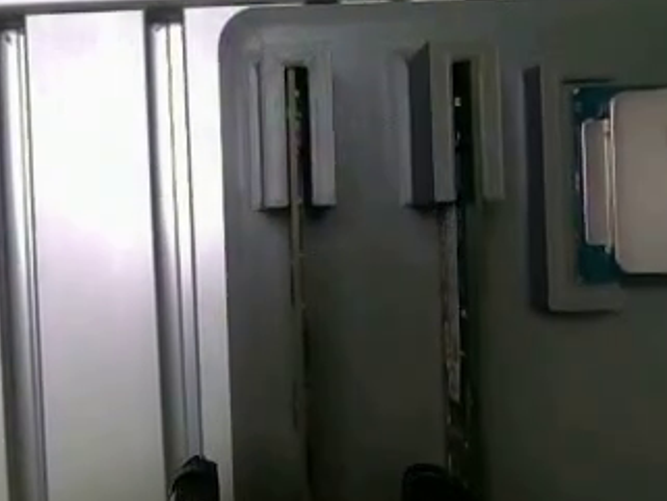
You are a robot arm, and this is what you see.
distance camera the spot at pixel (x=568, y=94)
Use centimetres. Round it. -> 19 cm.
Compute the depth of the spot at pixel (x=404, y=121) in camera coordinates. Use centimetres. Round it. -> 20 cm.
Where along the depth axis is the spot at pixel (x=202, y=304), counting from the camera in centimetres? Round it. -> 20 cm.
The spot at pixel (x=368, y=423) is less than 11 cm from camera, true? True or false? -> False.
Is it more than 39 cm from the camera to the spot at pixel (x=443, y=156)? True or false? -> False.
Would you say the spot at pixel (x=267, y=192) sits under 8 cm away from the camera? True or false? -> False.
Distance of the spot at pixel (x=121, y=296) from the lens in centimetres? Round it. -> 20 cm.
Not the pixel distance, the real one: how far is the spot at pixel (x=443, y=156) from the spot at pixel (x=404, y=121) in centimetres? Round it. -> 2 cm.
